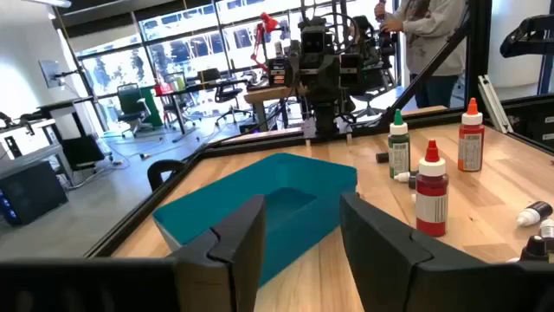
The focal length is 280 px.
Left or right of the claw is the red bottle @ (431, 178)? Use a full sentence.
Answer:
Horizontally, the red bottle @ (431, 178) is offset from the gripper to the right.
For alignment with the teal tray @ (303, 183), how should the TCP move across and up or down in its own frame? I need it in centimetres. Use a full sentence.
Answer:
Aligning the claw with the teal tray @ (303, 183) in the end effector's frame takes 3.1 cm to the right and 15.2 cm down.
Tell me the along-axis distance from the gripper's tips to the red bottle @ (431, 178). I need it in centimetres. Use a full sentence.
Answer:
Projected onto the approach axis, the distance from the fingertips to the red bottle @ (431, 178) comes to 19.2 cm.
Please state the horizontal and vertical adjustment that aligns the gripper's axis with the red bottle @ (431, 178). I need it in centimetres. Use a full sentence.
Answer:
To center the red bottle @ (431, 178) on the tool axis, the gripper moves 16.1 cm to the right and 7.3 cm down.
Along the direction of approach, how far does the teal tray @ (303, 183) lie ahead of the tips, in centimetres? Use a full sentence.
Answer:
The teal tray @ (303, 183) lies ahead of the gripper tips, along the gripper axis, by 35.0 cm.
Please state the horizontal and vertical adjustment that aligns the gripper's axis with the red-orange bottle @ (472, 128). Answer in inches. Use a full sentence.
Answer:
To center the red-orange bottle @ (472, 128) on the tool axis, the gripper moves 11.6 in to the right and 2.0 in down.
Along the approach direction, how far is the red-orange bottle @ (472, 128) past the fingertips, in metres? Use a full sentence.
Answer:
For the fingertips to be even with the red-orange bottle @ (472, 128), the arm must advance 0.335 m.
